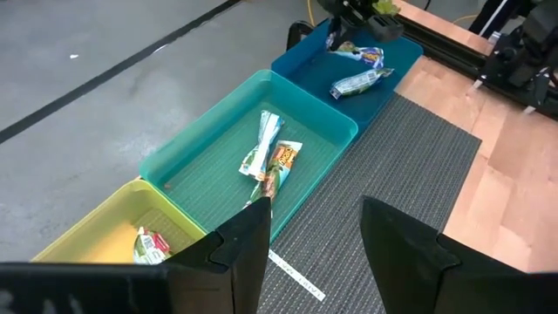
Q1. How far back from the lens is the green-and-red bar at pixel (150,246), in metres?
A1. About 0.34 metres

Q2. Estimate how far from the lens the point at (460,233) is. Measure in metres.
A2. About 0.41 metres

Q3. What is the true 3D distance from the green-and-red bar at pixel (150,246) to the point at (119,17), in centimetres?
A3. About 212 centimetres

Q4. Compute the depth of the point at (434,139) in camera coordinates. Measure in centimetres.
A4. About 50 centimetres

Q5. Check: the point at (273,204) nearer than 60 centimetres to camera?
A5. Yes

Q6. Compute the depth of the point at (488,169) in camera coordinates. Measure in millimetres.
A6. About 481 millimetres

